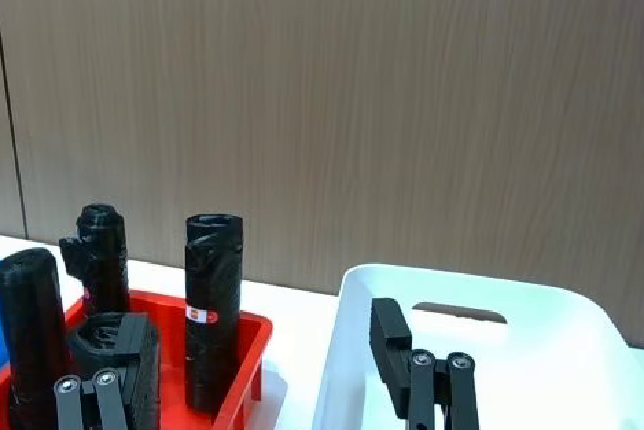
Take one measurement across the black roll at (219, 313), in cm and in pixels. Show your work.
True size ≈ 4.1 cm
Edges: (187, 313), (238, 313)
Apparent size = 238 - 187 = 51 px
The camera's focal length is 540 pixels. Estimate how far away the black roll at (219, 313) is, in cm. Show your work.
Distance = focal length * true size / apparent size = 540 * 4.1 / 51 = 43.4 cm
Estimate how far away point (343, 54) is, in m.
0.543
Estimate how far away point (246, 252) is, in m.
0.647
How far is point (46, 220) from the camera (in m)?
0.728
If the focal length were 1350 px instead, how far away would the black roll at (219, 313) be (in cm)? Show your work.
Distance = focal length * true size / apparent size = 1350 * 4.1 / 51 = 108.5 cm
